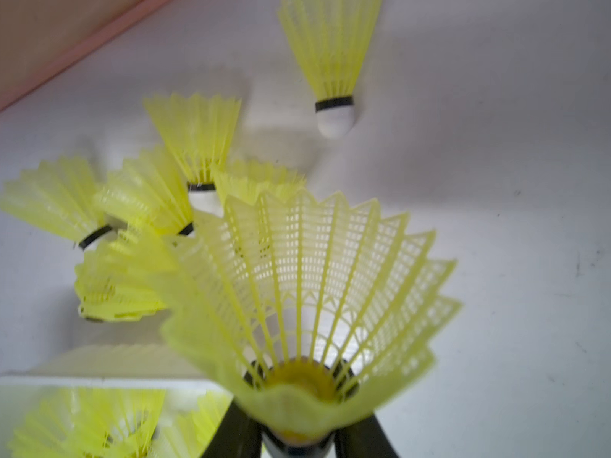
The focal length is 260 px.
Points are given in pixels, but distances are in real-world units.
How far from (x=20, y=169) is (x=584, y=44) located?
45.6 cm

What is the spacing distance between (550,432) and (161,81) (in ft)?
1.275

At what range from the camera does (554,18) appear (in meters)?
0.175

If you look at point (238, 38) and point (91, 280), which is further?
point (238, 38)

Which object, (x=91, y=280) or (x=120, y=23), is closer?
(x=91, y=280)

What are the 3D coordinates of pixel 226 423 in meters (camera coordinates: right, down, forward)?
(-0.021, 0.048, 0.067)

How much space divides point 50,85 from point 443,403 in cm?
41.5

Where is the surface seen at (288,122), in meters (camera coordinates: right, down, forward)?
(-0.013, -0.076, 0.197)

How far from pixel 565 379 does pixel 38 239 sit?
0.449m

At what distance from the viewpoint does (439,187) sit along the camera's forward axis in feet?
0.623

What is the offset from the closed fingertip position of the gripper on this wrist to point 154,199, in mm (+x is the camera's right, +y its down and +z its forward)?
(-105, -70, 85)

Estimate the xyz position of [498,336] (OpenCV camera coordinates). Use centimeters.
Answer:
(13.9, 7.2, 19.3)

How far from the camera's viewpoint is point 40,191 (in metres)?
0.179

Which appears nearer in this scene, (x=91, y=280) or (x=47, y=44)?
(x=91, y=280)

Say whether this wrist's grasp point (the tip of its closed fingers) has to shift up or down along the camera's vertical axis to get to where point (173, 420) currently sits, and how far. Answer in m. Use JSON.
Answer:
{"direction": "down", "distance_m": 0.111}

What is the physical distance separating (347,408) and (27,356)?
34.8 centimetres

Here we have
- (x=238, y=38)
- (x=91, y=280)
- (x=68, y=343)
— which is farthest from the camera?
(x=68, y=343)

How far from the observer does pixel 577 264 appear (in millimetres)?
184

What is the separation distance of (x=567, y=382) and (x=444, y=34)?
0.243 meters

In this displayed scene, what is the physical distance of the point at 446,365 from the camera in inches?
7.84

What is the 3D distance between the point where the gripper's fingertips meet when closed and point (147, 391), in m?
0.199

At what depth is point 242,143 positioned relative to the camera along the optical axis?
0.203 metres

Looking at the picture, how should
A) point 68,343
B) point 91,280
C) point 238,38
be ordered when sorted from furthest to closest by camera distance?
point 68,343 → point 238,38 → point 91,280

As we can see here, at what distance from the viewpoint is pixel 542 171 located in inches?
7.17

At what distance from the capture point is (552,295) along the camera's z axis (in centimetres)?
18.7

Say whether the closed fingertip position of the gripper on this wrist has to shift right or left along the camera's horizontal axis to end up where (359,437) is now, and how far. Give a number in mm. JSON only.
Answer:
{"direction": "right", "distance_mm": 18}

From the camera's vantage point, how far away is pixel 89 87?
21.5 cm
